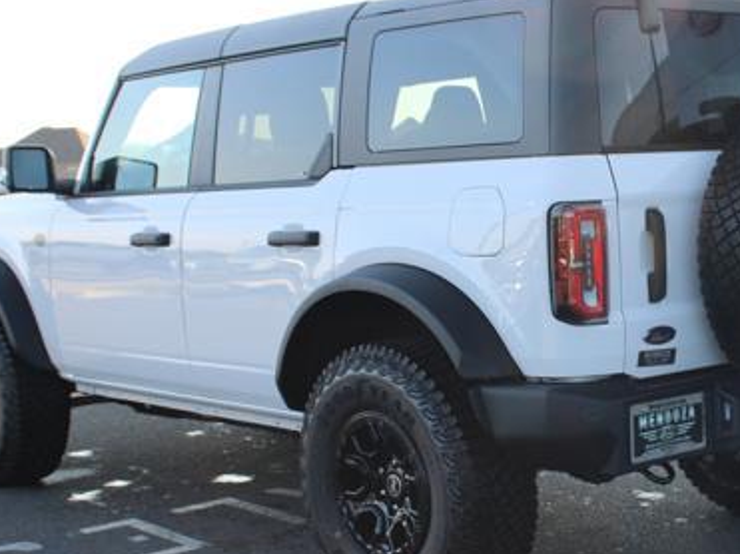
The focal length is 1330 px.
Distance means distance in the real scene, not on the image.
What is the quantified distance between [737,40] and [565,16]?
2.58 feet

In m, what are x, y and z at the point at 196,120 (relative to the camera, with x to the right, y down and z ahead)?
(-0.70, -0.63, 5.44)

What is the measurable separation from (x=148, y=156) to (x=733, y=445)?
2.78 m

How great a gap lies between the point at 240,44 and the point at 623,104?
71.4 inches

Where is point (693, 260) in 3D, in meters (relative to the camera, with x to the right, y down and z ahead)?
(1.01, -0.05, 4.13)

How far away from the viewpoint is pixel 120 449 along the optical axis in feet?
24.1

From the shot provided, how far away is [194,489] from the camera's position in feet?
20.9

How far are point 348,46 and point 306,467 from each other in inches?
58.6

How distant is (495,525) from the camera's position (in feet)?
13.3

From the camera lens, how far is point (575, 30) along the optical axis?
4.00 meters

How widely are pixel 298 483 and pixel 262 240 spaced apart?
6.15 feet

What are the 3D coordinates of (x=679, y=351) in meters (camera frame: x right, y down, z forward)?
(0.96, 0.23, 4.09)

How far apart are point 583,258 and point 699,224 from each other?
1.57ft

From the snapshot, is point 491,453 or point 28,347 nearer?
point 491,453

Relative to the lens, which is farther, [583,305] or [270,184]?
[270,184]

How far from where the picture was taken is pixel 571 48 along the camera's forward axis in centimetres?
399

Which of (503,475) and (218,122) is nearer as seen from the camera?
(503,475)

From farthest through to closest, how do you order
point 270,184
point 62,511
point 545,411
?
point 62,511
point 270,184
point 545,411

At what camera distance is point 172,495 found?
627 centimetres

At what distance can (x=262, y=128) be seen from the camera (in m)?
5.13

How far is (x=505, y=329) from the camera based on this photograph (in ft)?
13.1

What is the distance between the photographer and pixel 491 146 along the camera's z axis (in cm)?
411

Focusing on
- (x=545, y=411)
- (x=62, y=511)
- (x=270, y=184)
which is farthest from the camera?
(x=62, y=511)
